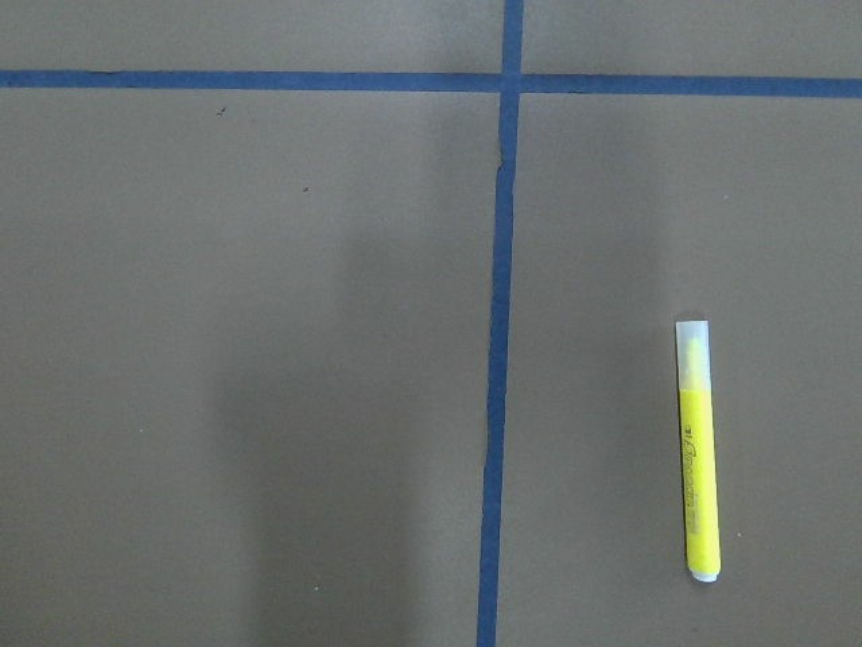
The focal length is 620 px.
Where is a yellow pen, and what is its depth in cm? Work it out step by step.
Pixel: (692, 333)
Edges: (691, 321), (704, 582)
Apparent size = sqrt((704 - 691)**2 + (582 - 321)**2) = 261 px
Actual size ~ 13.5 cm
Distance from the camera = focal length * actual size / apparent size = 620 * 13.5 / 261 = 32.1 cm
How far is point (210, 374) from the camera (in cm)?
34.7
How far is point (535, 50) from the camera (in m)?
0.336
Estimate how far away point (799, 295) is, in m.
0.326
